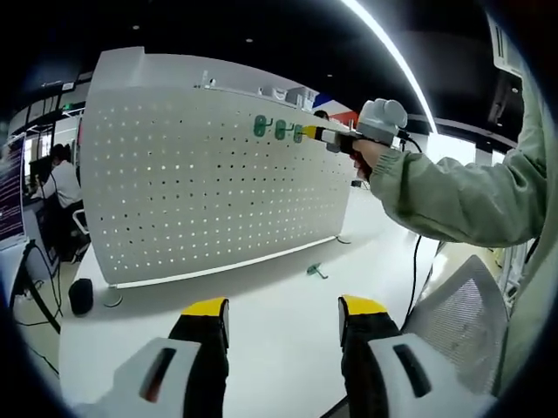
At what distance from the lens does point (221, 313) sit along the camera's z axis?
8.2 cm

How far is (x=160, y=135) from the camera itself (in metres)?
0.233

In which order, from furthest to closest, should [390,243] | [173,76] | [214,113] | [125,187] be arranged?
[173,76]
[390,243]
[214,113]
[125,187]

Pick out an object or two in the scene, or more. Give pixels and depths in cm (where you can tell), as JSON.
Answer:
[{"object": "table", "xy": [261, 322], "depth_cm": 26.9}, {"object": "white pegboard mounting plate", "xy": [200, 183], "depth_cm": 30.5}, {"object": "green sleeve", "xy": [453, 196]}, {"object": "spare green hook", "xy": [314, 271], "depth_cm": 43.0}, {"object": "seated person", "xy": [57, 178]}]

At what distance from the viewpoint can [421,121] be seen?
3.686 meters

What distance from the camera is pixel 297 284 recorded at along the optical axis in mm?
380

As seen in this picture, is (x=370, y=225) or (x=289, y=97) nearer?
(x=370, y=225)

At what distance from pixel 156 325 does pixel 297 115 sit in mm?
501

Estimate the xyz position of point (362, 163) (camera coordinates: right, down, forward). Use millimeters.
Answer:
(138, -85, 288)

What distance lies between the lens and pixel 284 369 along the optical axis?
0.186 meters

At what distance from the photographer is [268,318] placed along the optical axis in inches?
11.02

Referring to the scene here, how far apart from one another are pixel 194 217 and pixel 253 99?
25.1cm

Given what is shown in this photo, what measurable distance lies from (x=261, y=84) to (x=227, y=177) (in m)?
3.179

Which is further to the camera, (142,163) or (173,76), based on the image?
(173,76)

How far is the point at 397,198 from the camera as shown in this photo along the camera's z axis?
22.1 cm

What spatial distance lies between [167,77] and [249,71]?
1.373 meters

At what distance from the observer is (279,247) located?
1.571 ft

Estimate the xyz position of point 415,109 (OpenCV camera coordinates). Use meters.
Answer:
(3.444, -2.670, 3.259)
